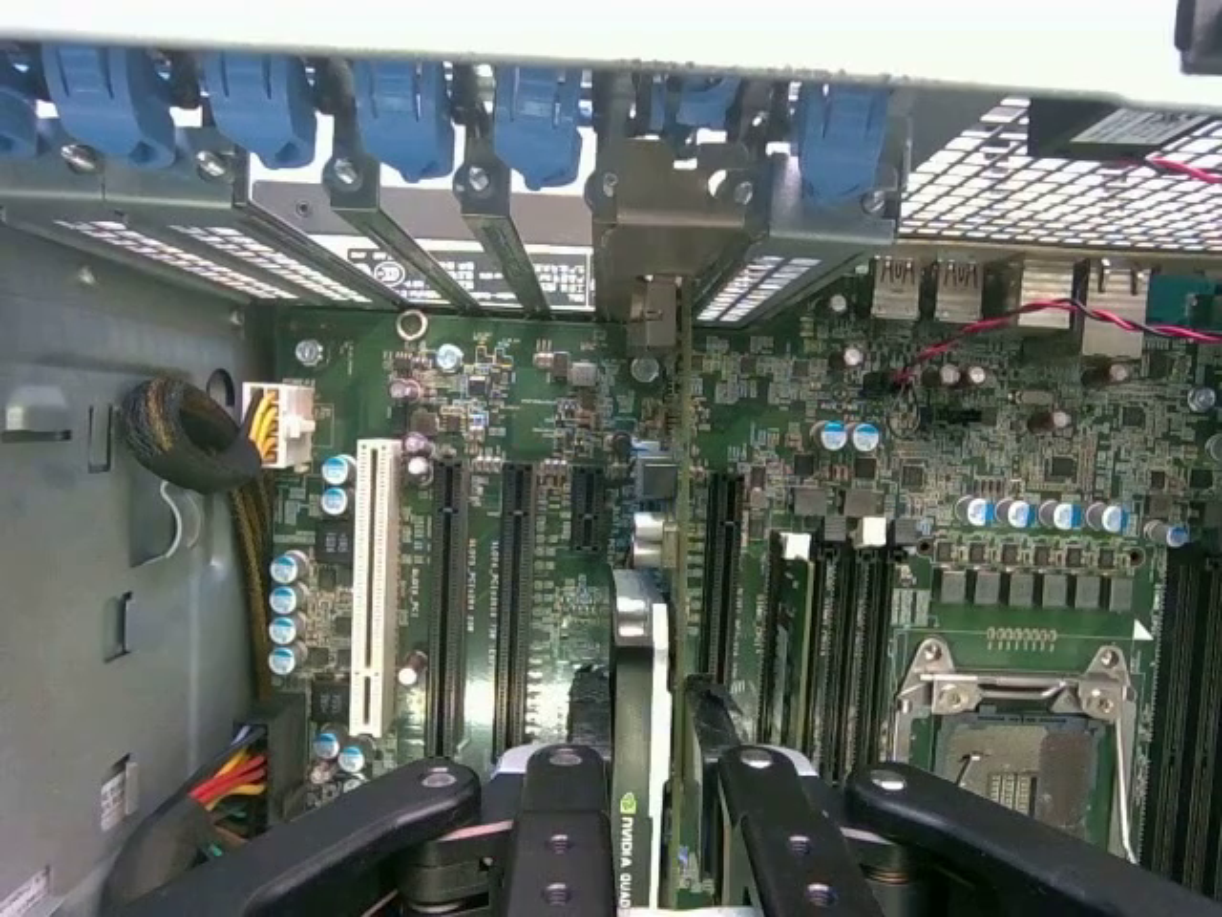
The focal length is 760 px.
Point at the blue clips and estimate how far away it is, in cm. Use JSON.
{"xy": [403, 106], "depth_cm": 10.0}
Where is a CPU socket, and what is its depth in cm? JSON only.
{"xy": [1012, 726], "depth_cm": 23.1}
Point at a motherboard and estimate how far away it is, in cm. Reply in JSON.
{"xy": [917, 440], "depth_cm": 22.7}
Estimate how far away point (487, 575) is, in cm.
22.8
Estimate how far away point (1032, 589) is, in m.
0.227
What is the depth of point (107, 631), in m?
0.165
